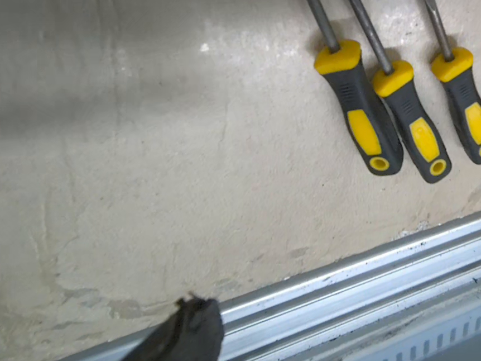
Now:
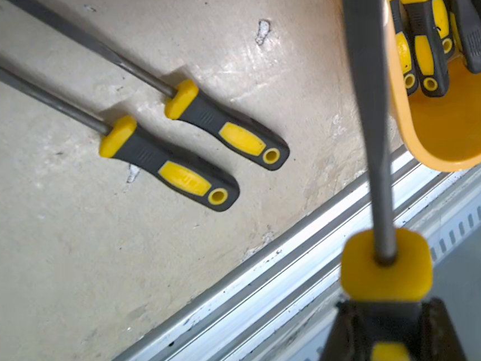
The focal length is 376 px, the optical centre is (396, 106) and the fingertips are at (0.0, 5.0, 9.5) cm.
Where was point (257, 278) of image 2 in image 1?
[395, 261]
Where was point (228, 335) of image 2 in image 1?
[346, 306]
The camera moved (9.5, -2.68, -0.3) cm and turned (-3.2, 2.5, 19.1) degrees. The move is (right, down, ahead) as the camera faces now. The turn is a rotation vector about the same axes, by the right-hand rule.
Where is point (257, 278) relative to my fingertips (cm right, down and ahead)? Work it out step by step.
Same point in image 1: (395, 261)
Lens distortion: small
Corrected for the turn = (395, 261) rotated by (3.2, -2.5, -19.1) degrees = (425, 232)
Disparity in x = 425 − 257 = 168 px
Pixels from centre = 425 − 396 = 29 px
Depth = (focal length × move right − pixels from centre × move ahead) ÷ disparity = (376 × 9.5 − 29 × (-0.3)) ÷ 168 = (3572 − (-8.7)) ÷ 168 = 3580.7 ÷ 168 = 21.3 cm
Right of the camera ≈ -7.9 cm
Down from the camera ≈ 9.1 cm
From the fingertips = (right, down, depth) − fingertips = (-7.9, 9.1, 21.3) − (0.0, 5.0, 9.5) = (-7.9, 4.1, 11.8) cm
Between the fingers? no
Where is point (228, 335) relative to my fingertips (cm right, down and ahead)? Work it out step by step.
Same point in image 1: (346, 306)
Lens distortion: small
Corrected for the turn = (346, 306) rotated by (3.2, -2.5, -19.1) degrees = (394, 288)
Disparity in x = 394 − 228 = 166 px
Pixels from centre = 394 − 396 = -2 px
Depth = (focal length × move right − pixels from centre × move ahead) ÷ disparity = (376 × 9.5 − (-2) × (-0.3)) ÷ 166 = (3572 − 0.6) ÷ 166 = 3571.4 ÷ 166 = 21.5 cm
Right of the camera ≈ -9.6 cm
Down from the camera ≈ 12.3 cm
From the fingertips = (right, down, depth) − fingertips = (-9.6, 12.3, 21.5) − (0.0, 5.0, 9.5) = (-9.6, 7.3, 12.0) cm
Between the fingers? no
